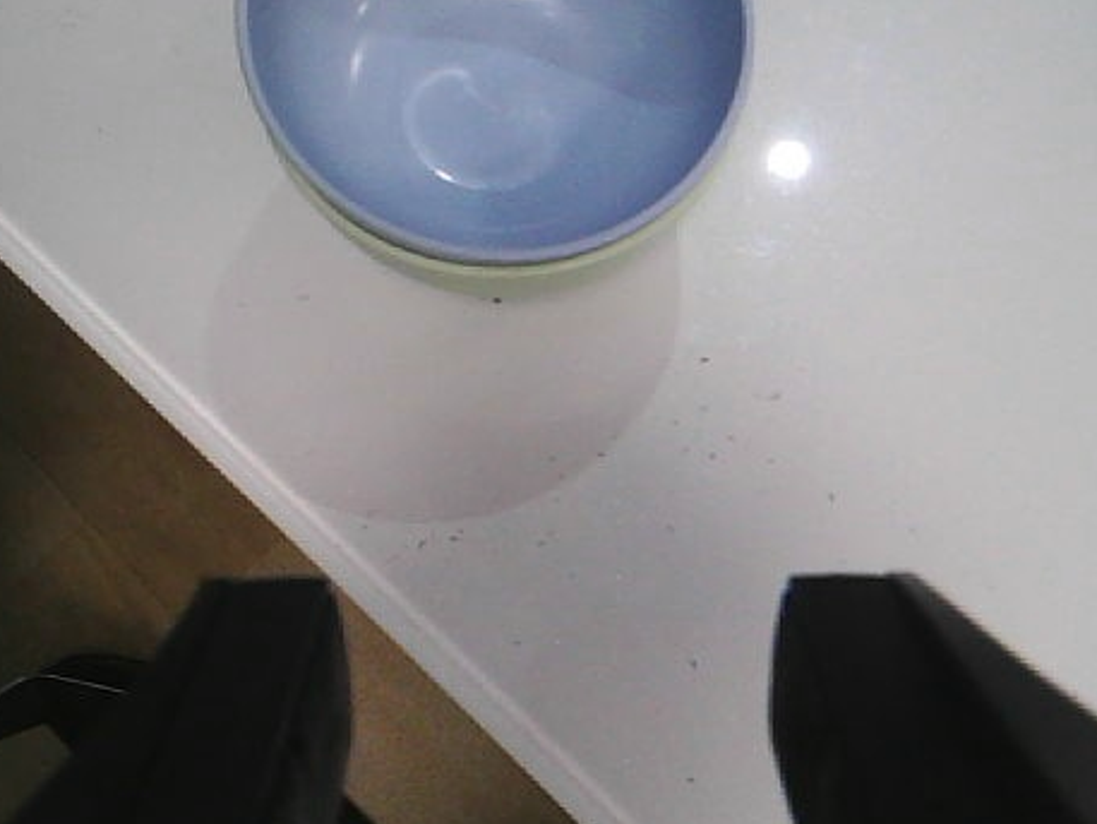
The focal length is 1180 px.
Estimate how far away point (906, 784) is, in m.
0.086
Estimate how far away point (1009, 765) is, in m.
0.082
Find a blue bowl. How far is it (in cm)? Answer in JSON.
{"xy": [495, 8], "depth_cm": 36.8}
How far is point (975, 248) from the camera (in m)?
0.366
